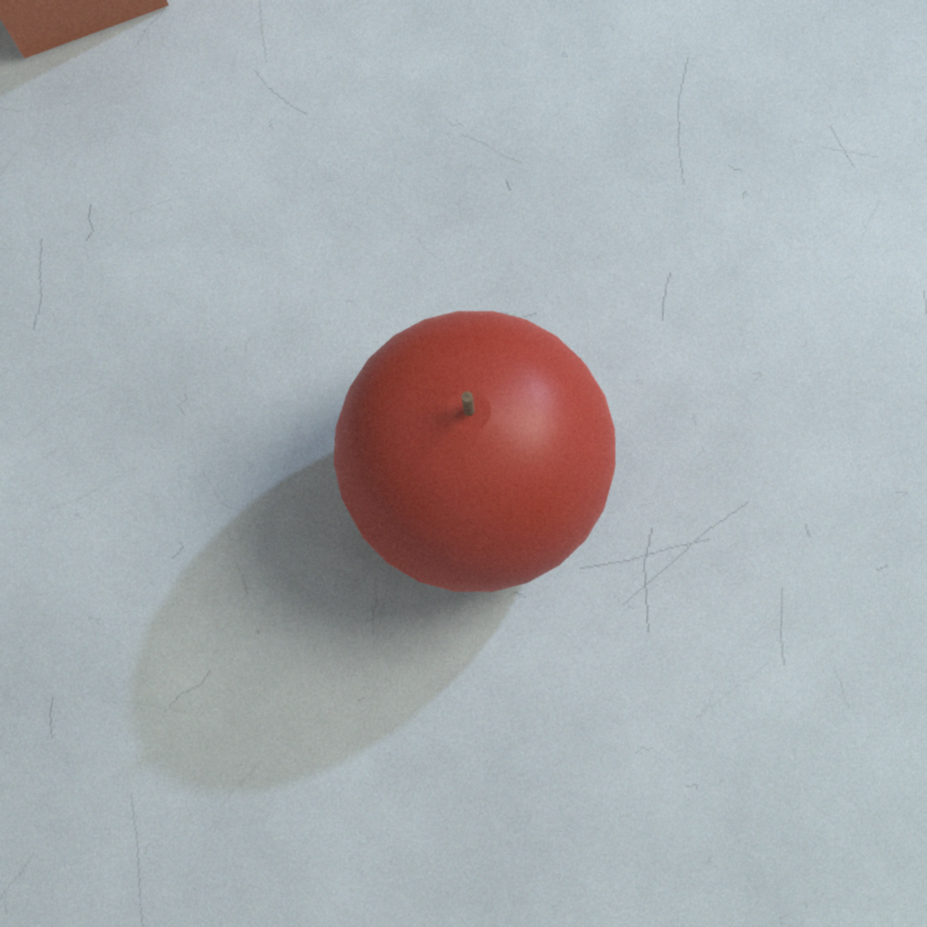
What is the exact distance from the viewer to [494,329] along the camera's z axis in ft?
1.15

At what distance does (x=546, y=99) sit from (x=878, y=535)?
6.22 inches

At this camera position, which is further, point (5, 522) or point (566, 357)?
point (5, 522)

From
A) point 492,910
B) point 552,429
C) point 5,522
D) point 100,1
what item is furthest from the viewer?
point 100,1

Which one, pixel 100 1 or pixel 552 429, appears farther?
pixel 100 1

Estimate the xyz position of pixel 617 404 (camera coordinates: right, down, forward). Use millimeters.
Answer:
(42, -16, 405)

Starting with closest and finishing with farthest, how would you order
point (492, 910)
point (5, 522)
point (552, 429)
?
point (552, 429) < point (492, 910) < point (5, 522)

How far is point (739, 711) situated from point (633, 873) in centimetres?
4.9

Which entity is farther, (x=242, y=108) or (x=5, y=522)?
(x=242, y=108)

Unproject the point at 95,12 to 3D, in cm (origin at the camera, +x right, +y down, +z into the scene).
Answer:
(-10.9, -13.4, 43.7)

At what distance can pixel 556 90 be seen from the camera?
1.420 ft

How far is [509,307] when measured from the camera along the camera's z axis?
414 millimetres

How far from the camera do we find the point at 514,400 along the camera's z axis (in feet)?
1.11

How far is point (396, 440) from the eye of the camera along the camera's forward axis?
341mm

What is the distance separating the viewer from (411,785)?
1.242 feet

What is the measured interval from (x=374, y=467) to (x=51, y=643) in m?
0.11

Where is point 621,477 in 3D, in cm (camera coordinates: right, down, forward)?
(4.3, 0.4, 39.9)

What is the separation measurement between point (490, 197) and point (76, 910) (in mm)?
224

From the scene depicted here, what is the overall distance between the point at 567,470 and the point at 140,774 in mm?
140

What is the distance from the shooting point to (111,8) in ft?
1.44

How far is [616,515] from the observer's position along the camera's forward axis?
39.6 cm

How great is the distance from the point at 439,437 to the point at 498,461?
0.01 meters

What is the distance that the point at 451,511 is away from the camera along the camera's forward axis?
13.30 inches
